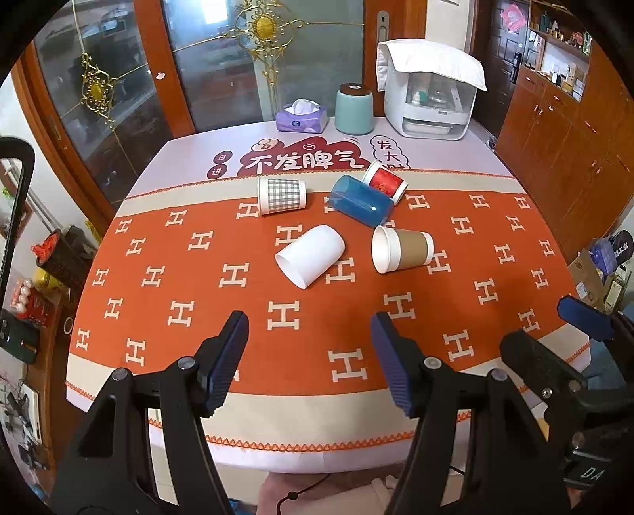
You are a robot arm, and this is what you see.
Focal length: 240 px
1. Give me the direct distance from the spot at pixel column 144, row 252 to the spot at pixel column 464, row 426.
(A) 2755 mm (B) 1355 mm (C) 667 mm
C
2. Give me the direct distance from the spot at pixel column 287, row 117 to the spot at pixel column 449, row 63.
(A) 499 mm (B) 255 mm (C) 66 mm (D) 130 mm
A
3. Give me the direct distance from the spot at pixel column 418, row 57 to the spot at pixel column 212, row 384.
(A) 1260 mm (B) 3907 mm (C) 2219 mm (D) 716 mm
D
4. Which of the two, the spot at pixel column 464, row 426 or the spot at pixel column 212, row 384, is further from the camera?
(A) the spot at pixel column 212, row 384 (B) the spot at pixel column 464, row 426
B
